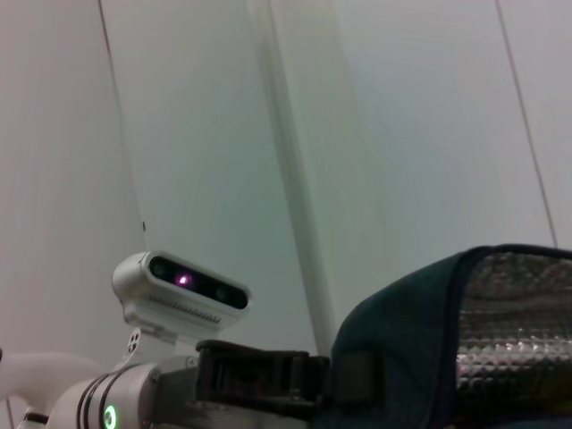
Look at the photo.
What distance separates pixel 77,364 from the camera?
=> ~1.3 ft
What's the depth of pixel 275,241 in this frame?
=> ~4.5 ft
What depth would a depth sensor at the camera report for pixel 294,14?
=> ~3.9 ft
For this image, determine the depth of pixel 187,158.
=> ~4.5 ft
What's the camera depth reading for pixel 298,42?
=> ~4.0 ft
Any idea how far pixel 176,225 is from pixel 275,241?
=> ~0.8 ft
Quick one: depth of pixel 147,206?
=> ~4.4 ft
